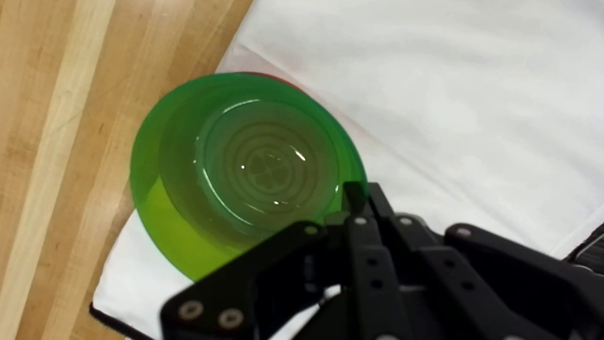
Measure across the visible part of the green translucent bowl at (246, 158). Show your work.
True size: about 11.9 cm
Opposite edges: (136, 207), (331, 116)
Apparent size = sqrt((331 - 136)^2 + (207 - 116)^2) = 215 px
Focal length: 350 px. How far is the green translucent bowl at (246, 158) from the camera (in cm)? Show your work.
Distance = focal length * true size / apparent size = 350 * 11.9 / 215 = 19.4 cm
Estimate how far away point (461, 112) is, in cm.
24.8
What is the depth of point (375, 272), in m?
0.09
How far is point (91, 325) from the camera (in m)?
0.35
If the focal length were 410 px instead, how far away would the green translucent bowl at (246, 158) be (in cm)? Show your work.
Distance = focal length * true size / apparent size = 410 * 11.9 / 215 = 22.7 cm
